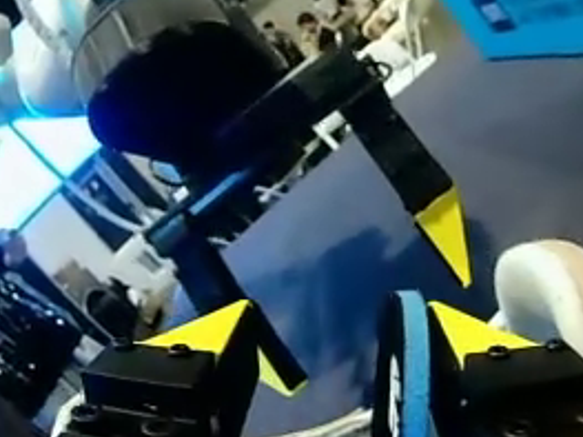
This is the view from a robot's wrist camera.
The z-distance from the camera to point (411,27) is 244.2cm.
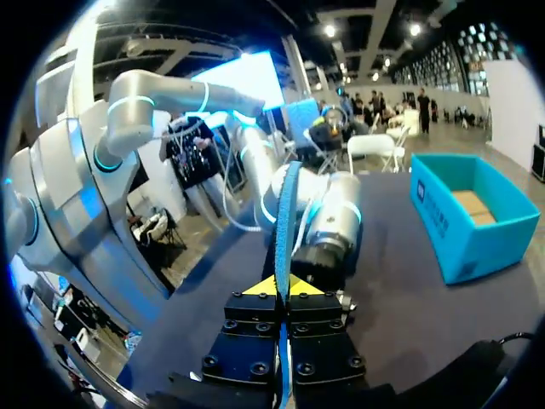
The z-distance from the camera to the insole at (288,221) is 9.4cm.
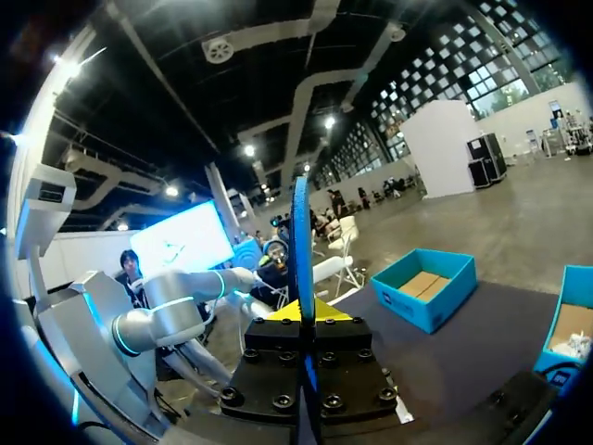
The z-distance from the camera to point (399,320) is 64.8cm.
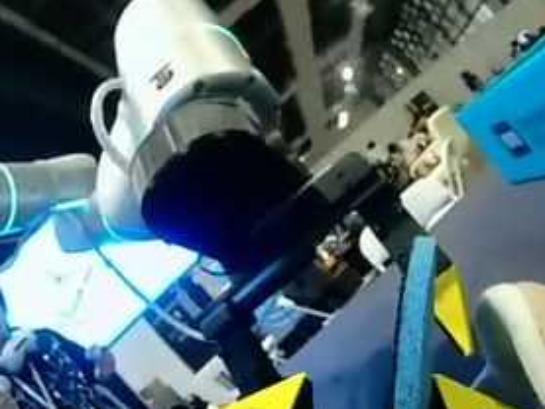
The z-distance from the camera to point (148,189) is 17.2cm.
